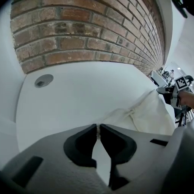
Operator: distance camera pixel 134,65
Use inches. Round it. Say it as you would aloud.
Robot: Twenty-one inches.
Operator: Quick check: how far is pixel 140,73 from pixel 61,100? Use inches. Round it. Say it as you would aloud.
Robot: Twenty-three inches.
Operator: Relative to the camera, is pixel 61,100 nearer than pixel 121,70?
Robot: Yes.
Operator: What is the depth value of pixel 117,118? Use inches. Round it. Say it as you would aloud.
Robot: Five inches.
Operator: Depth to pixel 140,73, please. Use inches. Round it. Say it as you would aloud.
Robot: Sixteen inches.
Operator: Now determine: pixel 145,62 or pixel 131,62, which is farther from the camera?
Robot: Pixel 145,62.
